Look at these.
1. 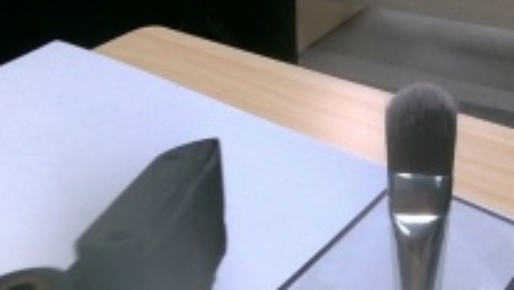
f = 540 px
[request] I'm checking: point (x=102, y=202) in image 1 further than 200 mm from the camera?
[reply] Yep.
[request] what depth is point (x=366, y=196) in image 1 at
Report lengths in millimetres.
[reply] About 297 mm.
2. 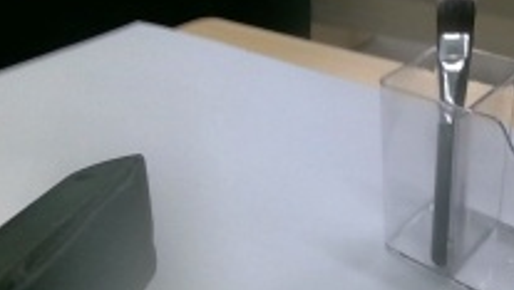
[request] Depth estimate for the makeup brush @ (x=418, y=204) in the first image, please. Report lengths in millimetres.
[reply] About 144 mm.
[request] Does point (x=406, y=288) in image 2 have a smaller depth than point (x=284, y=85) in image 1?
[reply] Yep.
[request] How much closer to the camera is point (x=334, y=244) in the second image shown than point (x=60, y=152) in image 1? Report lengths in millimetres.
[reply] 97 mm.
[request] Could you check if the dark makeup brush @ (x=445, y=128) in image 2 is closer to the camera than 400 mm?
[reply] Yep.
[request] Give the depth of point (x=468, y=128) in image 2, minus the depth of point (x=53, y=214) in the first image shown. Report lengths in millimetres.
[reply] -128 mm.
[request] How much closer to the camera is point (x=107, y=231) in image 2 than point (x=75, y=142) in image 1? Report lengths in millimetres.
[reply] 326 mm.
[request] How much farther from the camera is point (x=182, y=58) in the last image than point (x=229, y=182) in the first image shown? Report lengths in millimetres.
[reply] 236 mm.
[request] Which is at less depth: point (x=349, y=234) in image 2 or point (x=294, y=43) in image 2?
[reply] Point (x=349, y=234) in image 2.
